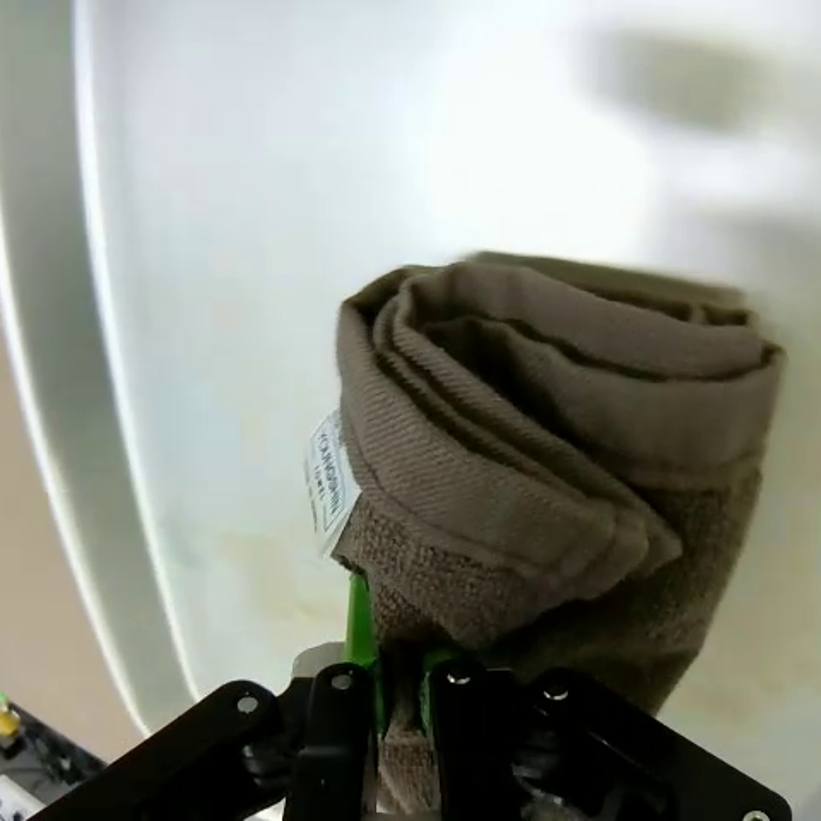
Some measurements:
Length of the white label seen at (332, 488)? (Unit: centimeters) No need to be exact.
roughly 2 cm
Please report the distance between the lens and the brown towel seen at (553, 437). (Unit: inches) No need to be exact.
roughly 4 in
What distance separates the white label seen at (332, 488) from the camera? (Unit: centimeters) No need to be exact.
roughly 12 cm
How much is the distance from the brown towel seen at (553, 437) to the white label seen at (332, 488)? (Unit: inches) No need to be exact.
roughly 2 in
